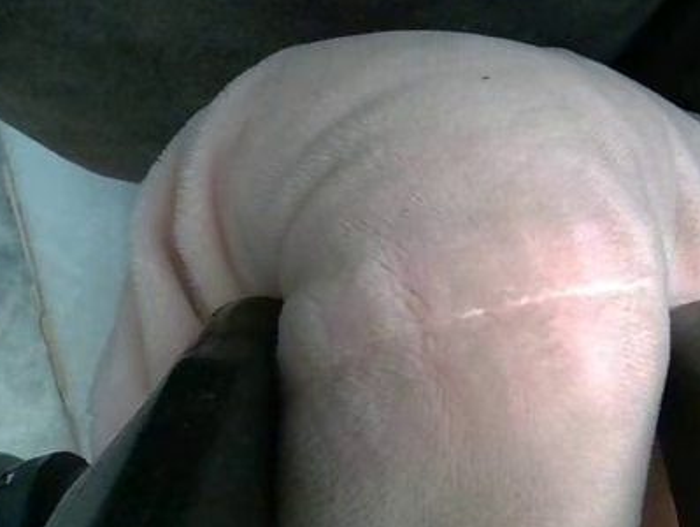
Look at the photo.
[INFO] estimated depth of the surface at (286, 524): 2.8 in
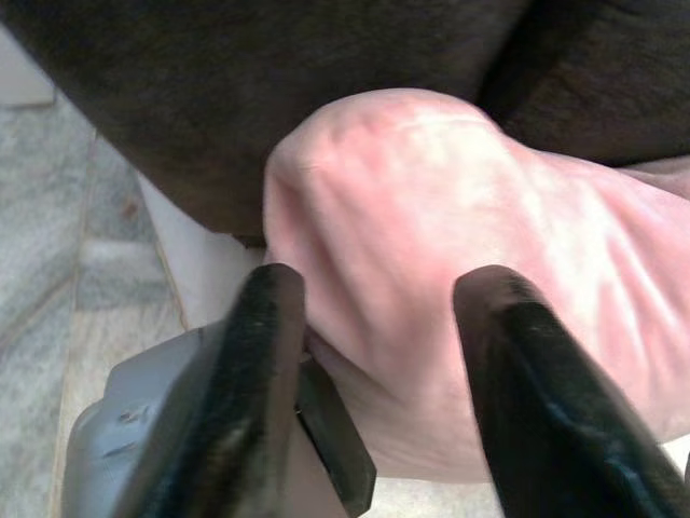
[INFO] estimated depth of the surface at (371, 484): 5.2 in
